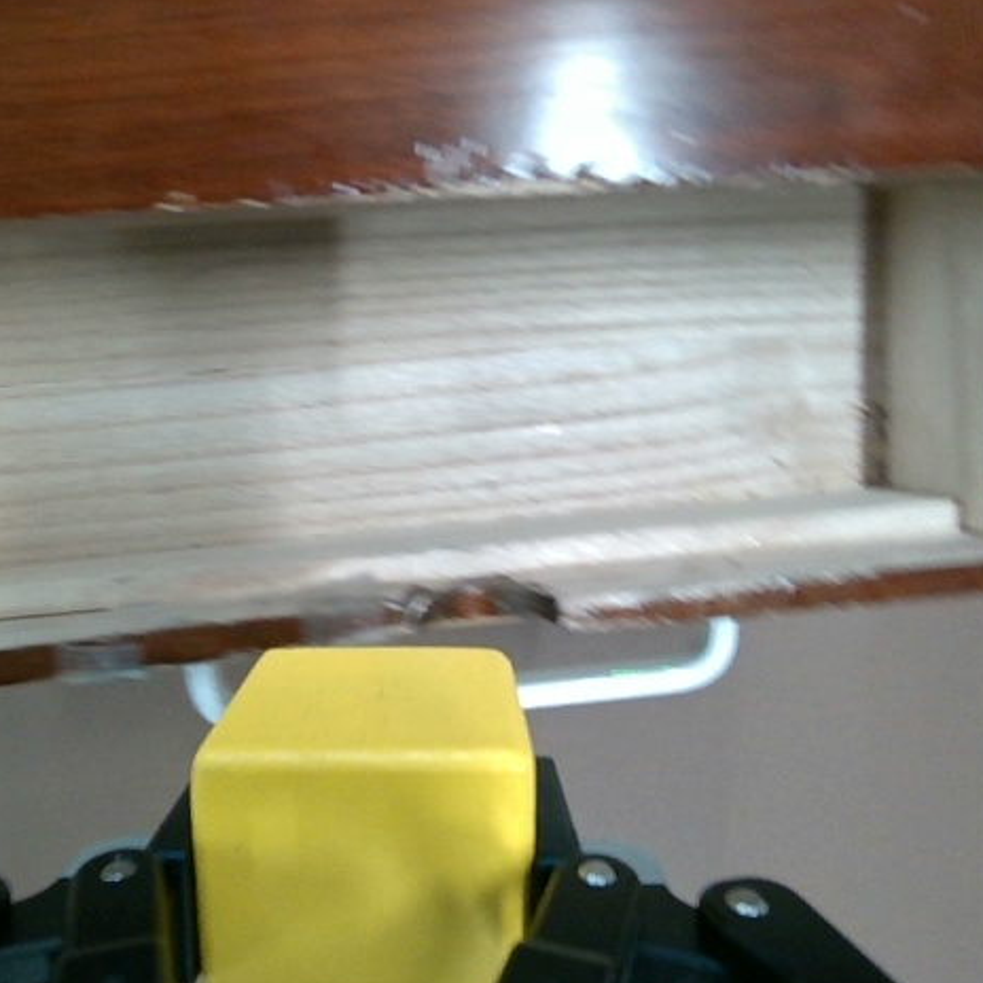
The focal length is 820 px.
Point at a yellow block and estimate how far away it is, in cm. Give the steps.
Location: (361, 791)
Opposite edges: (193, 828), (532, 828)
Size in pixels = 532 − 193 = 339 px
Real size ≈ 5.0 cm
Distance = focal length × real size ÷ size in pixels = 820 × 5.0 ÷ 339 = 12.1 cm
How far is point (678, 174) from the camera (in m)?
0.18
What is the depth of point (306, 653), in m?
0.16
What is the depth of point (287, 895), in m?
0.12
